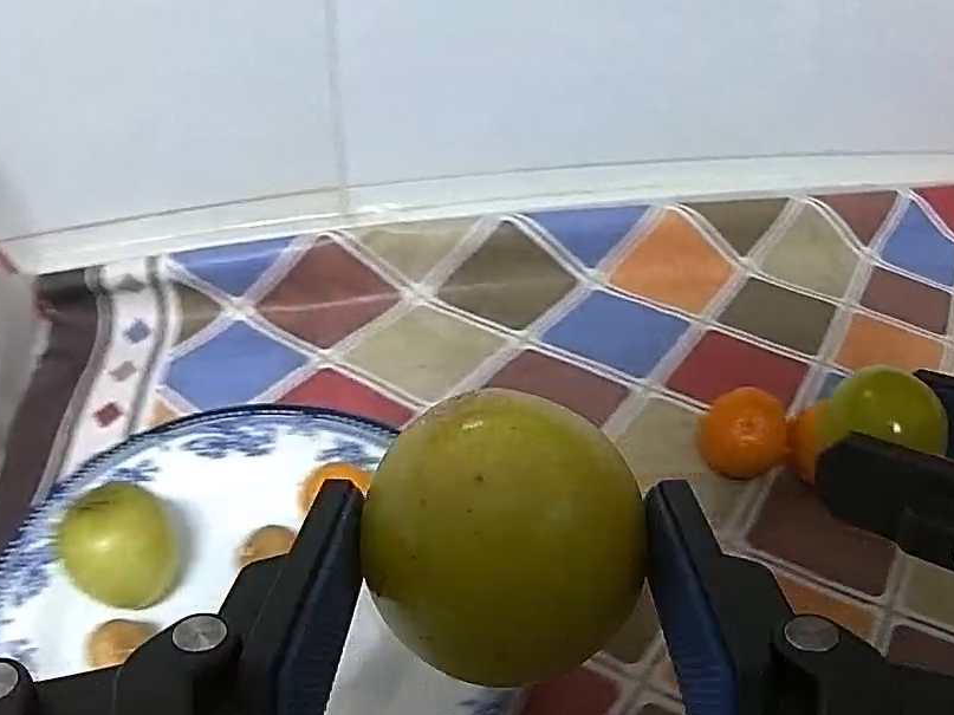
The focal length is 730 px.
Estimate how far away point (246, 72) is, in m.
0.380
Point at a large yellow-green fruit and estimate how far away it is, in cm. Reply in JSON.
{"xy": [501, 538], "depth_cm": 10.1}
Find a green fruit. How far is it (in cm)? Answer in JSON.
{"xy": [117, 544], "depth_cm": 22.9}
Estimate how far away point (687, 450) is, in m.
0.335
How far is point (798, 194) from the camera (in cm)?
49.3
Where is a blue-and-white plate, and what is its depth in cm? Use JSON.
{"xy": [135, 609], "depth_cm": 23.9}
